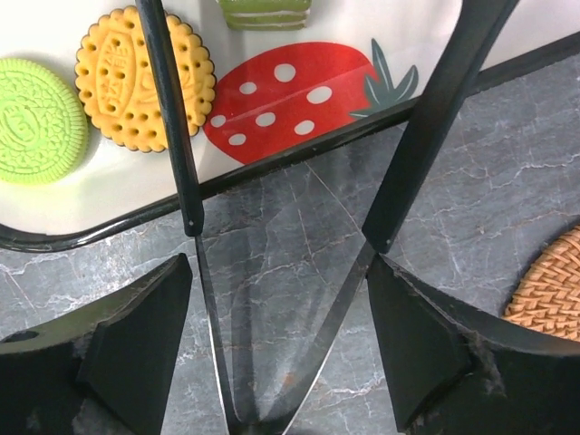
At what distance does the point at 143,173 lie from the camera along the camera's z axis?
5.79 inches

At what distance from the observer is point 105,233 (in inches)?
5.56

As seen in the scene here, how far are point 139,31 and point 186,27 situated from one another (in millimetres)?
16

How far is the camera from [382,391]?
18.4cm

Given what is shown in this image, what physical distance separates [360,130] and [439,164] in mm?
43

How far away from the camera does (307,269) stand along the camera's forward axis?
0.167 meters

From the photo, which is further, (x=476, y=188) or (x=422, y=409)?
(x=476, y=188)

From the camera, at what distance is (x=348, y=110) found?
142 millimetres

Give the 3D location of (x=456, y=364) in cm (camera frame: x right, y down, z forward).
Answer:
(3.2, 2.9, 7.6)

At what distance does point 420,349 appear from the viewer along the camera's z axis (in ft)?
0.313

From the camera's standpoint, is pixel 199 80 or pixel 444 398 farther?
pixel 199 80

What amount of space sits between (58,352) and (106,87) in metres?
0.105

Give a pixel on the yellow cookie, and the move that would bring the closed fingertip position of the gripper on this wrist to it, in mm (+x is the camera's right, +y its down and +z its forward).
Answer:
(118,73), offset (-56, -68, -13)

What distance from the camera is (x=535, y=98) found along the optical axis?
6.18 inches

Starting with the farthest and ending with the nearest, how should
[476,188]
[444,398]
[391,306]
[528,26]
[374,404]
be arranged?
1. [374,404]
2. [476,188]
3. [528,26]
4. [391,306]
5. [444,398]

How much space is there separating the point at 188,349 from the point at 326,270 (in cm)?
7.1

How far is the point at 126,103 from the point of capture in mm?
138

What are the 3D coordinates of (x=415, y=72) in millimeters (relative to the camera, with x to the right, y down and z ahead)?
(46, -53, 144)
